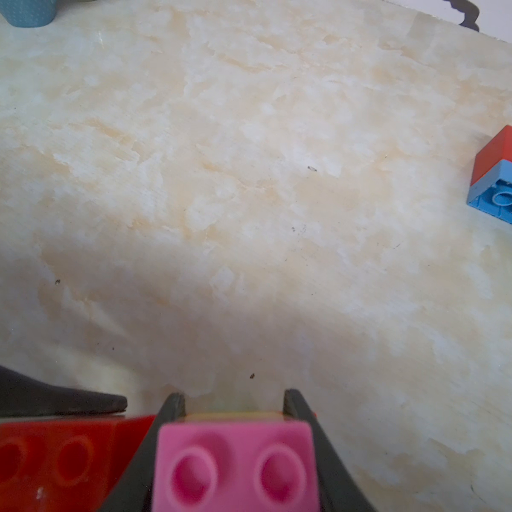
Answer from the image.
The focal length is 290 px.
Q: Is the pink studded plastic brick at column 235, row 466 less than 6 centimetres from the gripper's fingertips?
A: Yes
